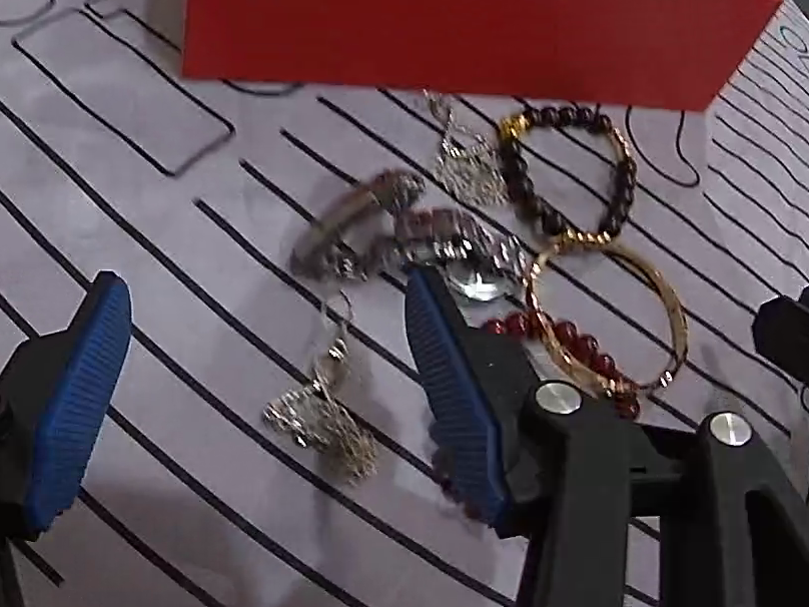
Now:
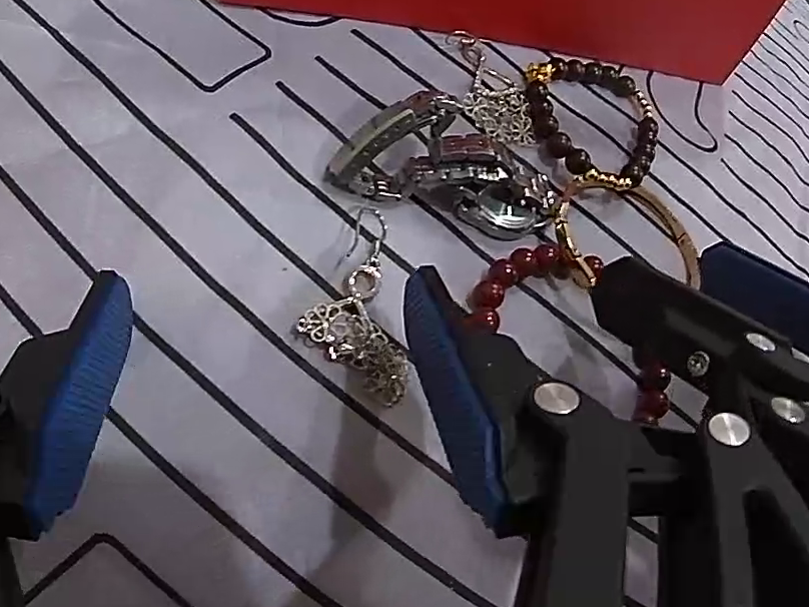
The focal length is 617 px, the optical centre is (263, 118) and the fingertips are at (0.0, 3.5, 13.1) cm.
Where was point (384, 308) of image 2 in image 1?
[352, 387]
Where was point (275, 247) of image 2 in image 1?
[242, 335]
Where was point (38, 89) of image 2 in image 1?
[5, 183]
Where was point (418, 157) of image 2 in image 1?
[384, 235]
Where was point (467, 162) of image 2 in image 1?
[433, 240]
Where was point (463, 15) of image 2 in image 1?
[432, 74]
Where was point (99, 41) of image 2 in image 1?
[63, 129]
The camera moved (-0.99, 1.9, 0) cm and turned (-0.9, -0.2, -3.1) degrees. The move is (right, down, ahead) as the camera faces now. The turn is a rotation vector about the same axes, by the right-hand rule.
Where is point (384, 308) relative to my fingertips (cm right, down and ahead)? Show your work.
Match in image 1: (352, 387)
Lens distortion: too large to triangulate
Estimated depth: about 13.7 cm
Right of the camera: about 2.8 cm
Down from the camera: about 4.4 cm
From the fingertips = (right, down, depth) - fingertips = (2.8, 4.4, 13.7) - (0.0, 3.5, 13.1) = (2.8, 0.9, 0.6) cm
Between the fingers? maybe
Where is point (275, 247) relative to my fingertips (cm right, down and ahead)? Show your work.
Match in image 1: (242, 335)
Lens distortion: too large to triangulate
Estimated depth: about 14.2 cm
Right of the camera = (x - centre x) * depth / focal length = (275 - 263) * 14.2 / 617 = 0.3 cm
Down from the camera = (y - centre y) * depth / focal length = (247 - 118) * 14.2 / 617 = 3.0 cm
From the fingertips = (right, down, depth) - fingertips = (0.3, 3.0, 14.2) - (0.0, 3.5, 13.1) = (0.3, -0.5, 1.1) cm
Between the fingers? maybe
